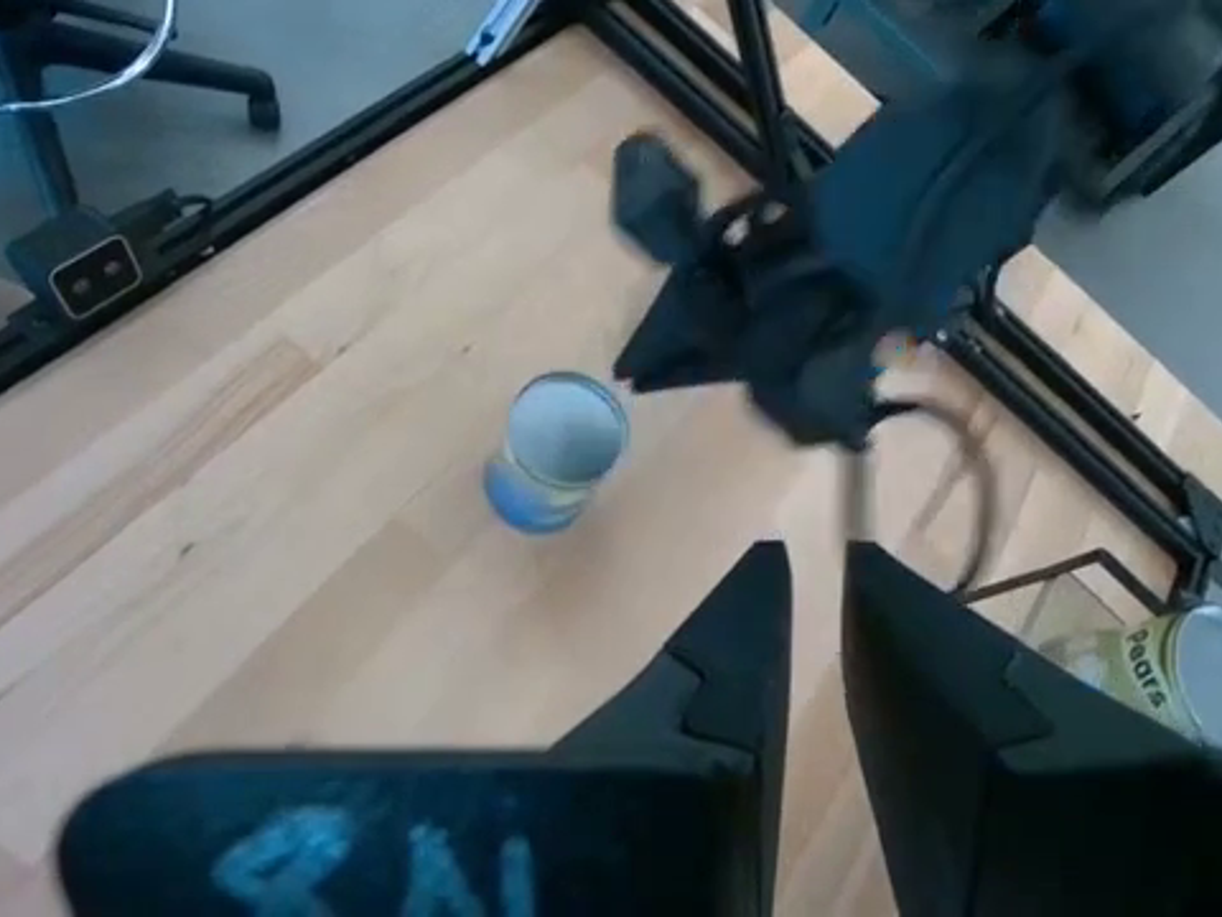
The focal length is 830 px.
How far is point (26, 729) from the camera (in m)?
0.393
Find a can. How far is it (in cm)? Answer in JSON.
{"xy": [566, 436], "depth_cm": 45.7}
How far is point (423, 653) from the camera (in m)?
0.475
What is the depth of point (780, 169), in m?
0.695
